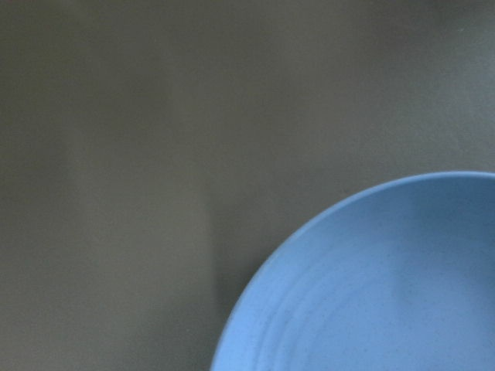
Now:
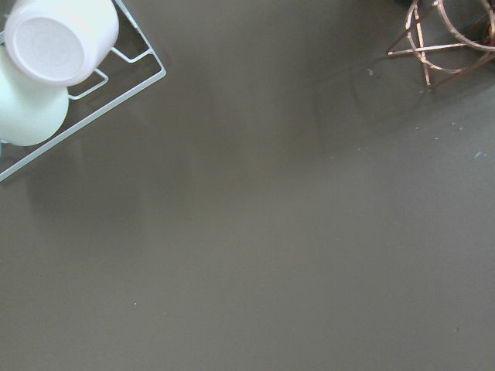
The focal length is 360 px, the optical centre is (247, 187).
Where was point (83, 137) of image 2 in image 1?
out of view
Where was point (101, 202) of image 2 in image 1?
out of view
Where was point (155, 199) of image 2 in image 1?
[105, 157]
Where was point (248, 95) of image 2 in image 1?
out of view
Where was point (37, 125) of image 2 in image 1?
out of view
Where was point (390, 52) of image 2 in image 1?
out of view
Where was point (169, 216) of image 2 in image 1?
[137, 189]
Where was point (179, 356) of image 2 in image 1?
out of view
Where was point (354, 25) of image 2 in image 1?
out of view
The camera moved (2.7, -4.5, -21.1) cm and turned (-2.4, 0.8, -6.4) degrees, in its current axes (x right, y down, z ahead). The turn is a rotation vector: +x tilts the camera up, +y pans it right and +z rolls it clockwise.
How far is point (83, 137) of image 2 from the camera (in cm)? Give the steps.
In image 1: out of view, so can't triangulate
Depth by eye ≈ 39.9 cm
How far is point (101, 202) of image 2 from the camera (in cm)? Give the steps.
In image 1: out of view, so can't triangulate
Depth by eye ≈ 39.9 cm
